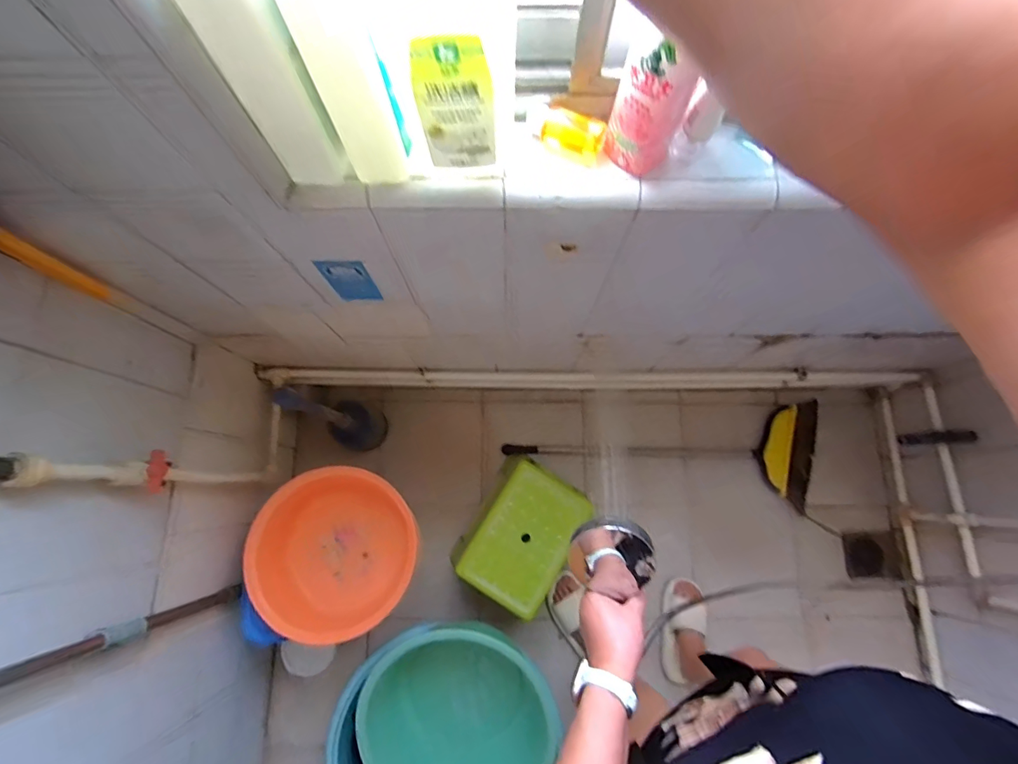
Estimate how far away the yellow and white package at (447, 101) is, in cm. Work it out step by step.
Edge pixels: (446, 34), (461, 168)
Physical span ≈ 11.9 cm
Apparent span = √((461 − 446)² + (168 − 34)²) = 135 px
Focal length ≈ 450 px
Depth = focal length × physical span ÷ apparent span = 450 × 11.9 ÷ 135 = 39.7 cm
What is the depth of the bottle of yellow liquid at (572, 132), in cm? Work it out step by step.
Edge pixels: (541, 124), (603, 146)
Physical span ≈ 7.5 cm
Apparent span = √((603 − 541)² + (146 − 124)²) = 66 px
Depth = focal length × physical span ÷ apparent span = 450 × 7.5 ÷ 66 = 51.1 cm
